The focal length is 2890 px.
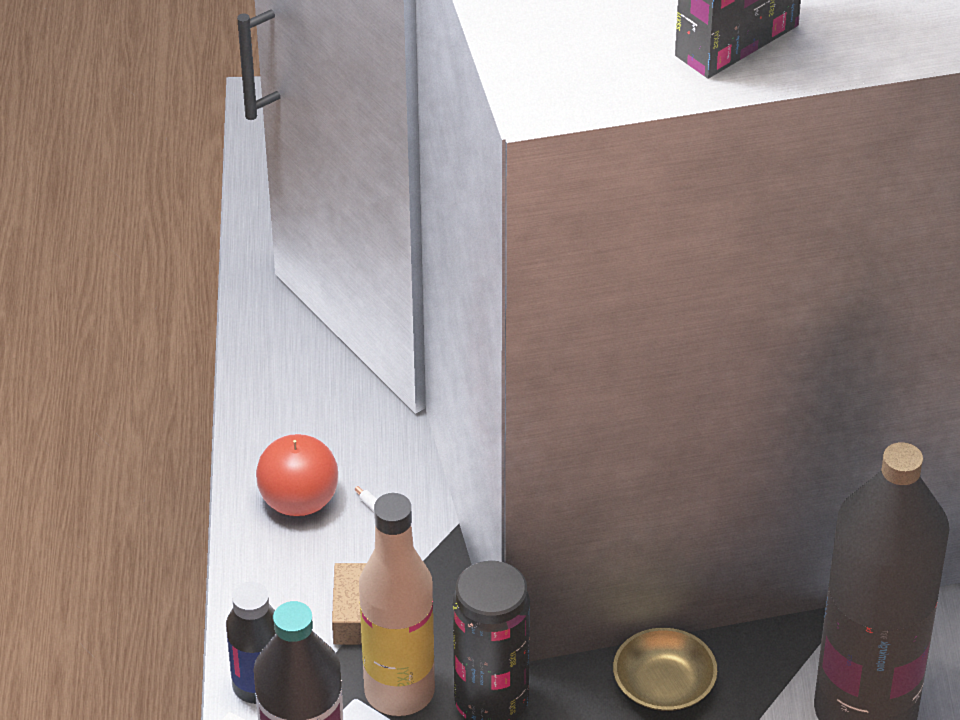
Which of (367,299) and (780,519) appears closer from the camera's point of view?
(780,519)

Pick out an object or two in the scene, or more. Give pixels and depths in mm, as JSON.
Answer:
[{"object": "bottle", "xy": [882, 595], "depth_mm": 2274}]

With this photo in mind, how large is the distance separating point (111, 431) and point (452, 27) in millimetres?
1810

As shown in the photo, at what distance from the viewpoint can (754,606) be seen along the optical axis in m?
2.49

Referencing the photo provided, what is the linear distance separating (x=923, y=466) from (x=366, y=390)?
563mm

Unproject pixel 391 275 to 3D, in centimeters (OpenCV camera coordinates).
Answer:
(-7.9, -7.6, 258.7)

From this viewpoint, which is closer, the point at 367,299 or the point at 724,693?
the point at 724,693

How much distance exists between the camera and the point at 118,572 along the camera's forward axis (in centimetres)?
372.1

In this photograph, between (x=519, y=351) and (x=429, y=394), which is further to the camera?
(x=429, y=394)

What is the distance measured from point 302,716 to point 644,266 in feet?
1.47

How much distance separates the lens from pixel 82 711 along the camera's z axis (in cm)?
356.5

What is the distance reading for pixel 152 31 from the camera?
14.735ft

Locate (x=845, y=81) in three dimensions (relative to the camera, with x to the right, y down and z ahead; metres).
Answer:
(0.265, -0.202, 2.096)

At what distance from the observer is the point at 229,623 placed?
94.38 inches

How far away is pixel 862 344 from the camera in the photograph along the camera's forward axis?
228.7 cm

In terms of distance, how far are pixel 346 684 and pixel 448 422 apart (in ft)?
0.83

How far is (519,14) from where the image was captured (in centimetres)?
215.1

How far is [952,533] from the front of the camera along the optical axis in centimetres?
248.4
